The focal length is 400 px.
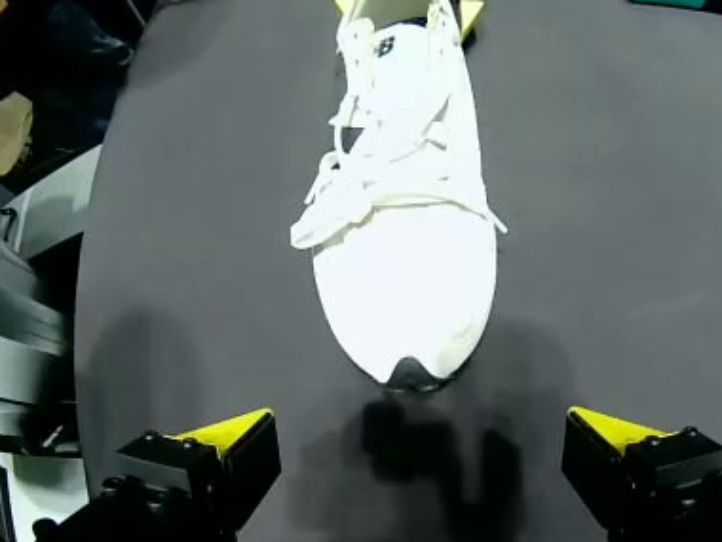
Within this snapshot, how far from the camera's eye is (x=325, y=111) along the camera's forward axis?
31.2 centimetres

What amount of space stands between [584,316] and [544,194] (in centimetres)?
8.8

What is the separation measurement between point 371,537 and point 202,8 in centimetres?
60.5

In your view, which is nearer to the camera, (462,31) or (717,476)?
(717,476)

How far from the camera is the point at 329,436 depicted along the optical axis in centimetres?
22.5

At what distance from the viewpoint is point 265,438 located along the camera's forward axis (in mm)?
102

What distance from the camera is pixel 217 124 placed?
0.333 meters

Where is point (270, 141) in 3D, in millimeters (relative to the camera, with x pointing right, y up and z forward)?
(-75, 104, 311)

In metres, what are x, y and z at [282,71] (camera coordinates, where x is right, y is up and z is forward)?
(-0.080, 0.186, 0.342)

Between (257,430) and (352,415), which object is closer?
(257,430)

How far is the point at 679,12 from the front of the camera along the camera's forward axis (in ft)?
0.966

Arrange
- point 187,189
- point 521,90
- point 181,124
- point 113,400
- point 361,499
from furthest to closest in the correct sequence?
point 181,124 → point 187,189 → point 521,90 → point 113,400 → point 361,499

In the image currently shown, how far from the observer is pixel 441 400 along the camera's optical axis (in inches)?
8.64

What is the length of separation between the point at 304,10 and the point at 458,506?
0.475 meters

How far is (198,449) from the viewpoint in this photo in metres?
0.077

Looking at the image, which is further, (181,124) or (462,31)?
(181,124)

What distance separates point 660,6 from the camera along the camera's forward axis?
0.301 m

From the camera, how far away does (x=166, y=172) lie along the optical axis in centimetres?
32.6

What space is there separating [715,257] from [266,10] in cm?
51.1

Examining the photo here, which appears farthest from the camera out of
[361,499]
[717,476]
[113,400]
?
[113,400]

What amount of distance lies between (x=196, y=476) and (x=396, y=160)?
164 millimetres

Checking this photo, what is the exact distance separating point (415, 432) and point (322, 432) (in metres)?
0.055

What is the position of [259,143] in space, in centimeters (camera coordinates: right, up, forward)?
(-8.6, 10.3, 31.3)
